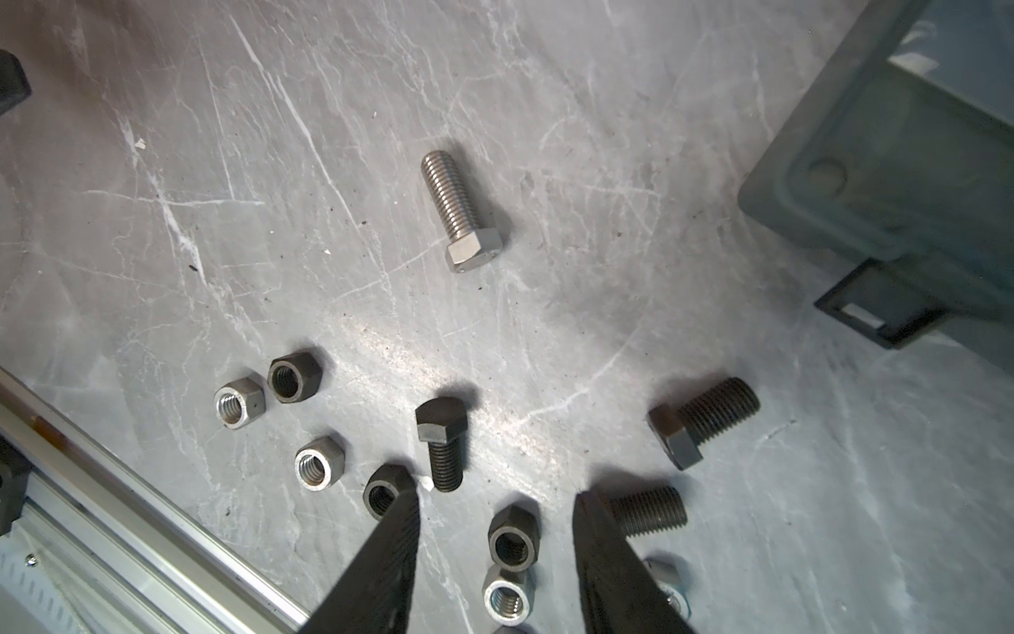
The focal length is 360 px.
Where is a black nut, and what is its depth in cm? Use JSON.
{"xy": [293, 375], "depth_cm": 20.0}
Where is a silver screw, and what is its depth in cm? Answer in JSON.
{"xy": [477, 243], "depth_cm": 14.8}
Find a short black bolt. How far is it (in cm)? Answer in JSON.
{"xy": [441, 415], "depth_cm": 16.8}
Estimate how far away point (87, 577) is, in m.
0.27
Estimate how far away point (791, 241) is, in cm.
13.9
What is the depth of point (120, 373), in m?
0.24
